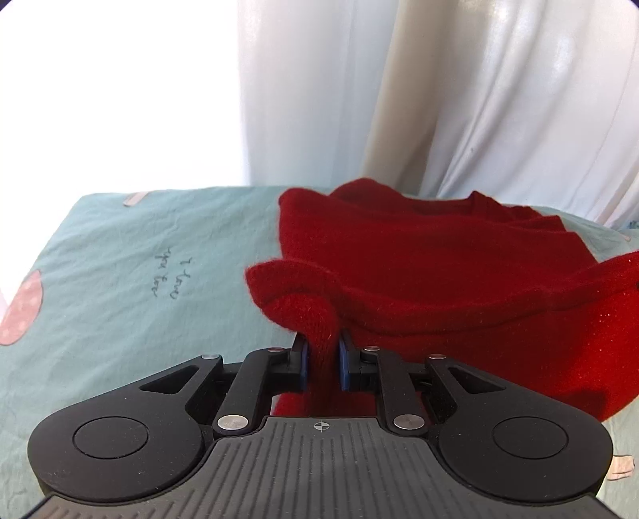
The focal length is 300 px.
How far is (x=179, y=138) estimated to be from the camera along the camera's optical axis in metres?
0.418

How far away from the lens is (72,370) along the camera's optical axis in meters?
0.218

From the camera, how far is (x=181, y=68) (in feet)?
1.096

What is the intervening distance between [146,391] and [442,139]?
476mm

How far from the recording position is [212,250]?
1.135 ft

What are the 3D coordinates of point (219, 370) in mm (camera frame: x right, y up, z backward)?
(-31, -34, -87)

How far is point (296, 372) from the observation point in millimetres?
95

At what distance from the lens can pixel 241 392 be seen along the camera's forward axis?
0.071 metres

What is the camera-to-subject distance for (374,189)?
1.283 ft

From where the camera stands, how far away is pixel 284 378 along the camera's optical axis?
0.307 ft

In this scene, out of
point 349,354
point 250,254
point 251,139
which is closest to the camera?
point 349,354

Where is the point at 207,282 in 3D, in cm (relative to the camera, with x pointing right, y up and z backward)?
(-12.0, -2.1, -31.1)

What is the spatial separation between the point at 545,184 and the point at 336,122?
411 mm

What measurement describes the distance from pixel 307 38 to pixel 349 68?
0.237 ft

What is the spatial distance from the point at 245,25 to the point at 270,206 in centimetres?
26.5

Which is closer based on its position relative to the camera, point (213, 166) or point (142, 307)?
point (142, 307)

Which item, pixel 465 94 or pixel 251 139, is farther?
pixel 251 139

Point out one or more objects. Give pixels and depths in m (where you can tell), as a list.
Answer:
- red knitted garment [439,260]
- pale green sheet [132,280]: 0.307 m
